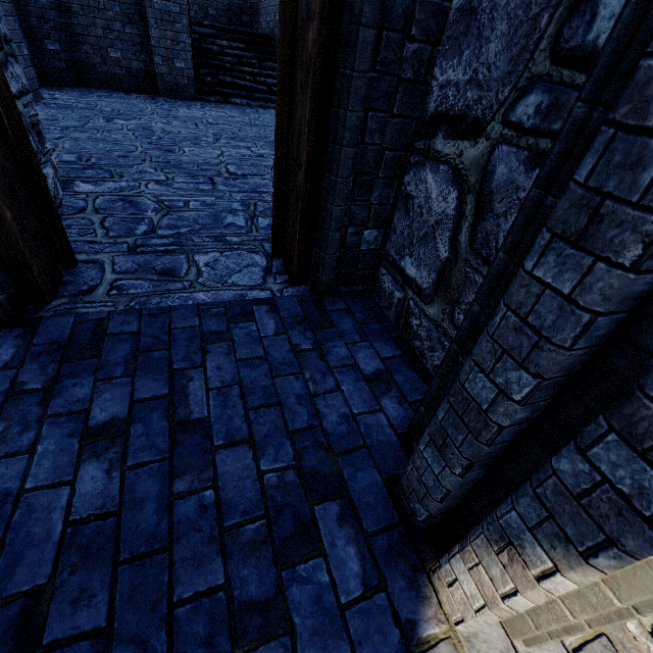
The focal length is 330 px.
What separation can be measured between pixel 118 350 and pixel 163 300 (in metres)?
0.54

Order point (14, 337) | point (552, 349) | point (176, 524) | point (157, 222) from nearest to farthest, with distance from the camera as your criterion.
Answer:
1. point (552, 349)
2. point (176, 524)
3. point (14, 337)
4. point (157, 222)

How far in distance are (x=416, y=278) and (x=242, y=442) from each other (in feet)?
4.91

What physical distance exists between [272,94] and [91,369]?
479 inches

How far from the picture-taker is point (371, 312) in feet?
8.64

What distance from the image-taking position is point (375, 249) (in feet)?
8.92

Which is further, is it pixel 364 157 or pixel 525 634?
pixel 364 157

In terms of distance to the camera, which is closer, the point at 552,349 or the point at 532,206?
the point at 552,349

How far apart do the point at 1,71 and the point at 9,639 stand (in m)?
2.60

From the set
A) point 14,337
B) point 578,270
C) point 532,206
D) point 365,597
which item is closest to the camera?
point 578,270

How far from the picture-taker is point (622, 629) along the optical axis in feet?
4.11

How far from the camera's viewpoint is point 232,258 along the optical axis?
2980 millimetres

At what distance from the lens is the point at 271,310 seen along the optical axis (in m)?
2.48

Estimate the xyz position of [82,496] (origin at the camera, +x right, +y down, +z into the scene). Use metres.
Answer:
(-1.01, 0.70, 1.35)

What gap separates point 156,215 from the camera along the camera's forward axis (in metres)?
3.45

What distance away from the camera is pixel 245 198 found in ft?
13.7

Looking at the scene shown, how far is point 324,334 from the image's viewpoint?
2352mm

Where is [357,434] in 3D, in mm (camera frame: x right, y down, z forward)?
(167, 578, 1754)

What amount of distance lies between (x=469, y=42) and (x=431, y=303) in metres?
1.35

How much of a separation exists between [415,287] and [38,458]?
7.28ft

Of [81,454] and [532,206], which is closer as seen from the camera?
[532,206]

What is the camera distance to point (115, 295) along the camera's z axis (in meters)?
2.36

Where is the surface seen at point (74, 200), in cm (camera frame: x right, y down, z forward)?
(-267, -134, 346)
